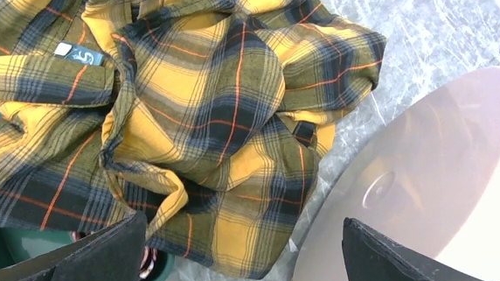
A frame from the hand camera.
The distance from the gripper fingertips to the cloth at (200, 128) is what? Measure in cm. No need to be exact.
about 15 cm
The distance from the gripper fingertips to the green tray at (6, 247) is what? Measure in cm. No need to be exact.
about 27 cm
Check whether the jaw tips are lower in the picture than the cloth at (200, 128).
yes
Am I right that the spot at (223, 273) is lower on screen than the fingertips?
yes
